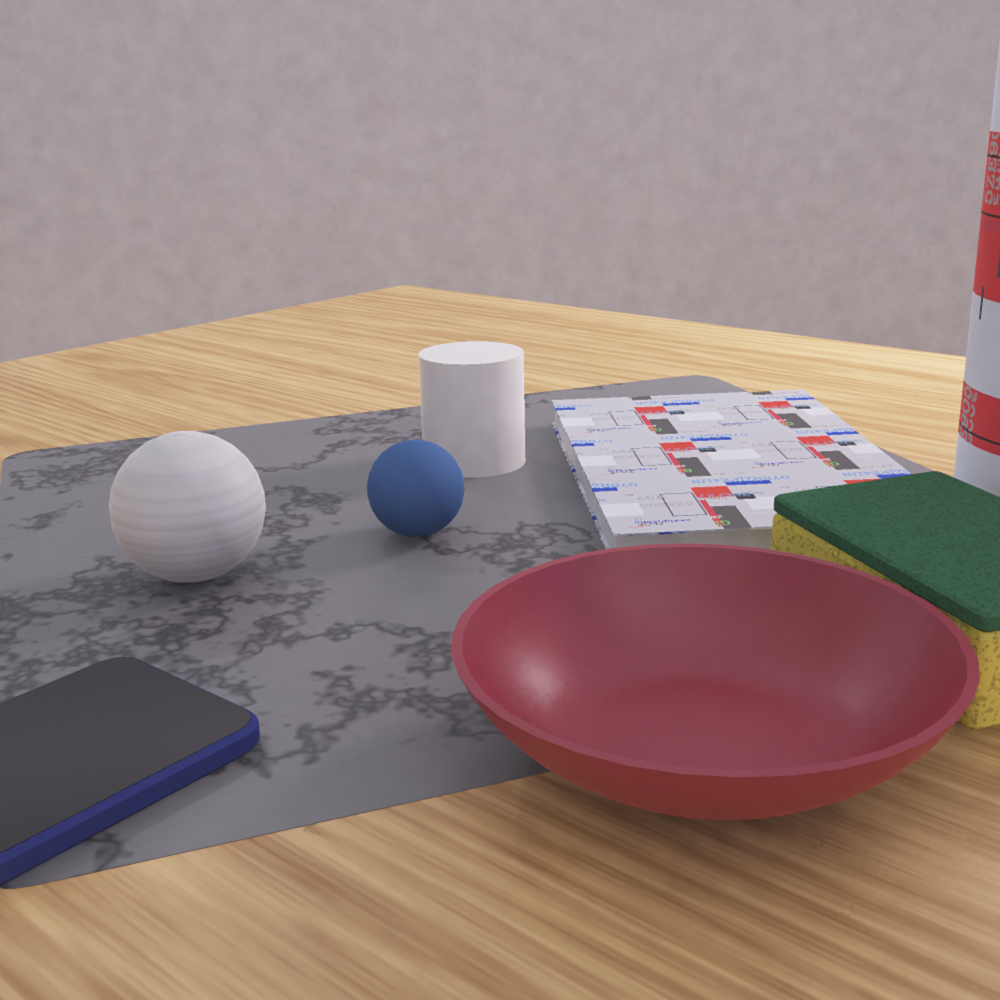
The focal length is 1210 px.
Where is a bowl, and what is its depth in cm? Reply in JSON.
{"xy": [714, 676], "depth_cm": 36.8}
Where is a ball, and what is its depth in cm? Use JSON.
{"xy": [187, 506], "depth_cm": 42.5}
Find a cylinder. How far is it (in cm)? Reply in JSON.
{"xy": [475, 404], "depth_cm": 55.7}
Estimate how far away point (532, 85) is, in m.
3.302
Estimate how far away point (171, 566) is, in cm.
43.4
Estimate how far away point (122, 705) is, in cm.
35.1
